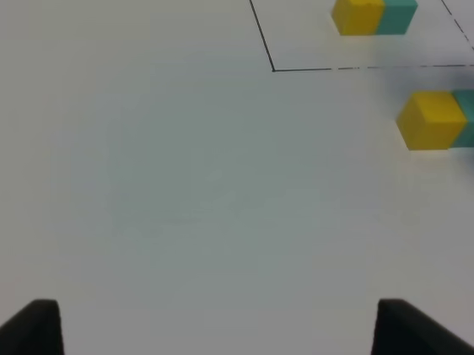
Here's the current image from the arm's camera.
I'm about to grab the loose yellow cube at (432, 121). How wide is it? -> Around 6.1 centimetres.
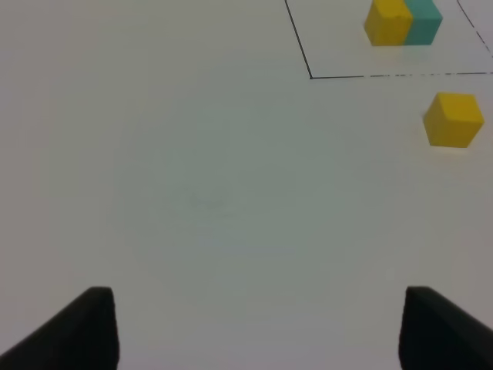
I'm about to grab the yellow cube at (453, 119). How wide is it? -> Around 6.1 centimetres.
